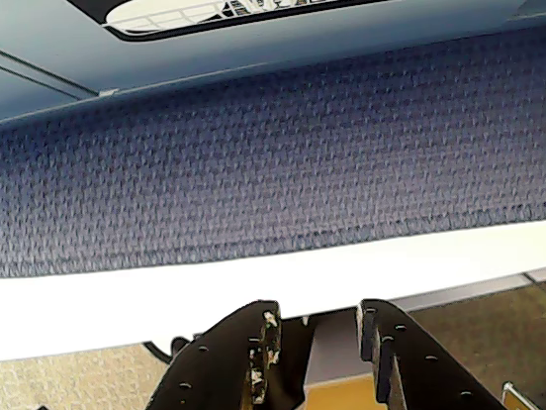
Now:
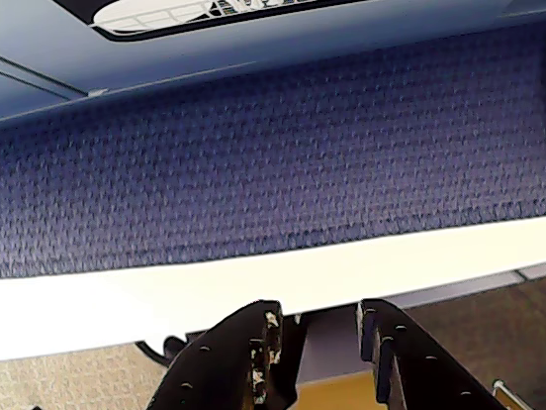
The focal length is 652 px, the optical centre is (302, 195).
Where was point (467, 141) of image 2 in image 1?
[477, 143]
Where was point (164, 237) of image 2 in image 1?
[174, 237]
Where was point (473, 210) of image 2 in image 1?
[483, 212]
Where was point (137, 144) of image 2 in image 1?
[147, 144]
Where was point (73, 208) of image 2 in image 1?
[83, 208]
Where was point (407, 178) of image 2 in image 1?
[417, 180]
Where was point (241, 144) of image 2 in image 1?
[252, 144]
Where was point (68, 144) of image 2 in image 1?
[78, 143]
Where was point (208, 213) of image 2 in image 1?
[217, 213]
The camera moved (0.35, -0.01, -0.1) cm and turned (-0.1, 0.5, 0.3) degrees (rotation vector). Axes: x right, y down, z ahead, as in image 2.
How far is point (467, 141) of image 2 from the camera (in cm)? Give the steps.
Same point in image 1: (477, 143)
Lens distortion: small
With the camera's turn undone = (477, 143) rotated by (0.1, -0.5, -0.3) degrees = (471, 141)
Disparity in x = 471 − 467 = 4 px, too small to triangulate
Depth by eye ≈ 29.8 cm
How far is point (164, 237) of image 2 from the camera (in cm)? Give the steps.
Same point in image 1: (174, 237)
Lens distortion: small
With the camera's turn undone = (174, 237) rotated by (0.1, -0.5, -0.3) degrees = (168, 237)
Disparity in x = 168 − 164 = 4 px, too small to triangulate
Depth by eye ≈ 30.8 cm
